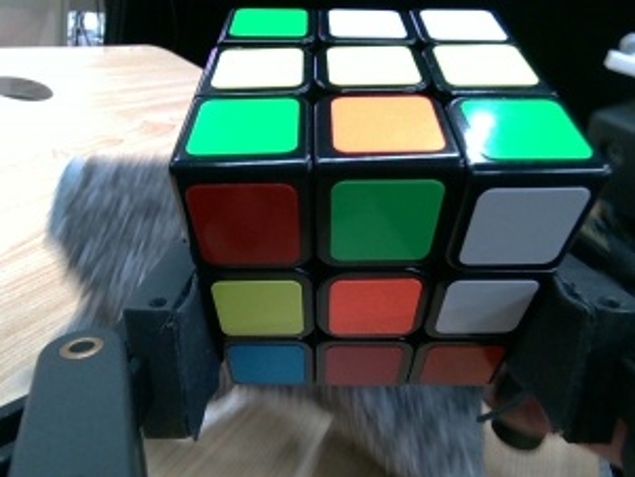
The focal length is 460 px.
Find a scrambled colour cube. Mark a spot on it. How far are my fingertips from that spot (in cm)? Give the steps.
Where the fingertips would meet: at (350, 283), depth ~ 11.4 cm
Scrambled colour cube: at (378, 191), depth ~ 6.8 cm
Ahead = object depth - fingertip depth = 6.8 - 11.4 = -4.6 cm
Right of the fingertips ~ 0.0 cm
Down from the fingertips ~ -1.7 cm
Straight-line distance = sqrt(ahead**2 + right**2 + down**2) = sqrt((-4.6)**2 + 0.0**2 + (-1.7)**2) = 4.9 cm
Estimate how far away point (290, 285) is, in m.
0.082
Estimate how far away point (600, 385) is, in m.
0.072
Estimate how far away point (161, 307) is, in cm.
7.3
